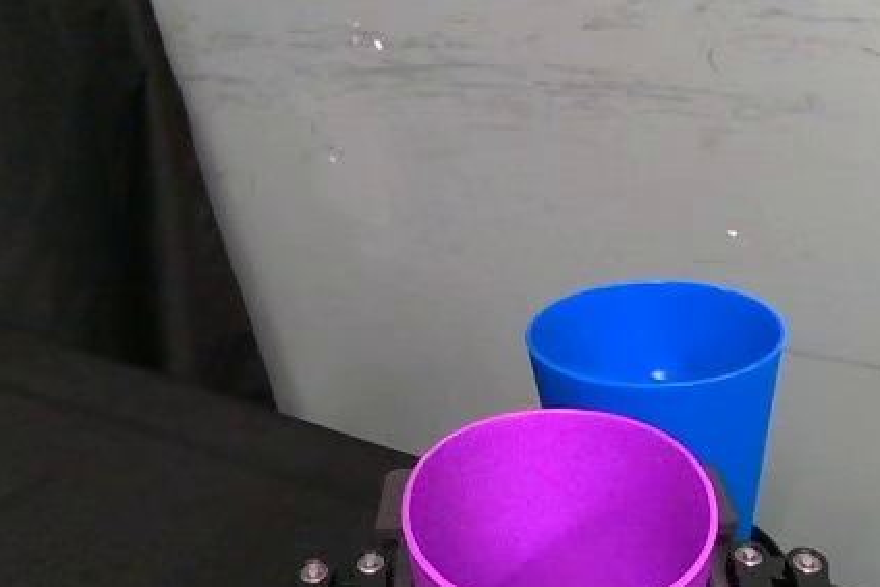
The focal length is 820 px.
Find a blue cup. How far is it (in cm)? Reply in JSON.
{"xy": [661, 366], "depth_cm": 23.1}
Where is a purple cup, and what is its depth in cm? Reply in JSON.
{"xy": [559, 563], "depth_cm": 16.4}
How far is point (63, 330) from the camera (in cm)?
79.3
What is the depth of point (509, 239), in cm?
72.5
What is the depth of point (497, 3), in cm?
64.4
